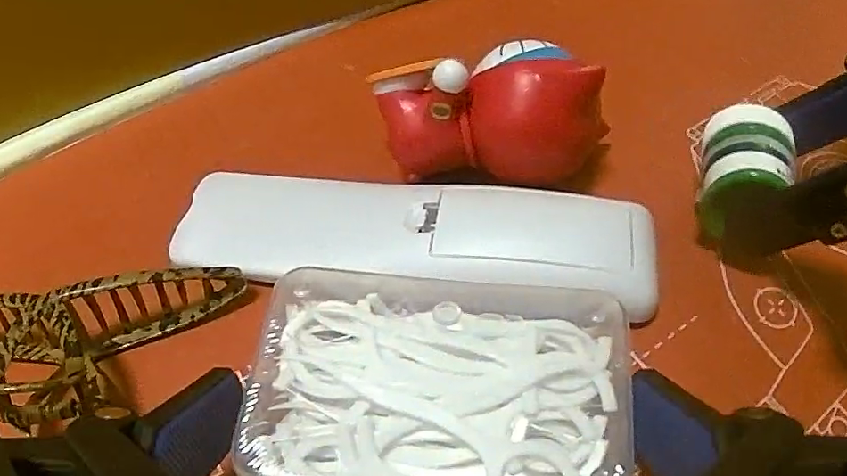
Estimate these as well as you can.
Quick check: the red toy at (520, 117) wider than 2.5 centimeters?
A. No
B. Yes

B. Yes

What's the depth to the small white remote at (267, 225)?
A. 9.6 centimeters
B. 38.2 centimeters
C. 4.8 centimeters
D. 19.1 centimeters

D. 19.1 centimeters

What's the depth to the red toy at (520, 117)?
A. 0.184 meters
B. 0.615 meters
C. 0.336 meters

A. 0.184 meters

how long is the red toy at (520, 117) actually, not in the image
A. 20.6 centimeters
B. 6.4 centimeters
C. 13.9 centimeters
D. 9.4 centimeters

B. 6.4 centimeters

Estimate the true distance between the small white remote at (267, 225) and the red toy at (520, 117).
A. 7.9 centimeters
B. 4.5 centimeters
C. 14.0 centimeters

A. 7.9 centimeters

